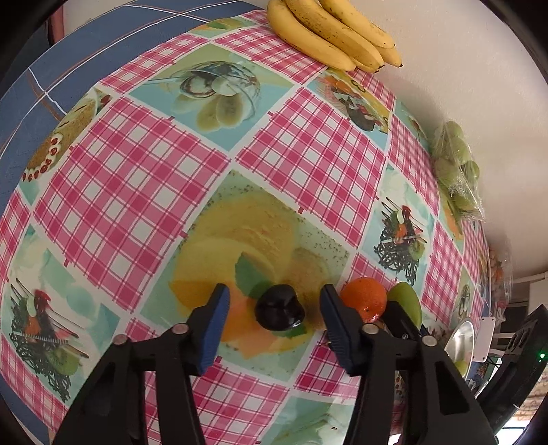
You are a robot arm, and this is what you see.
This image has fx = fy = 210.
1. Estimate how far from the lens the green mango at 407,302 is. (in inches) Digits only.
5.8
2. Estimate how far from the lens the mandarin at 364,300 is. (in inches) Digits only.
5.1
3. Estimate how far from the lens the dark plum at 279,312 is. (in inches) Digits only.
4.6
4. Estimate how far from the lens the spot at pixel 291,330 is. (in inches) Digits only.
5.4
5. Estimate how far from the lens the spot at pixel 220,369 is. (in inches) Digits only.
4.5
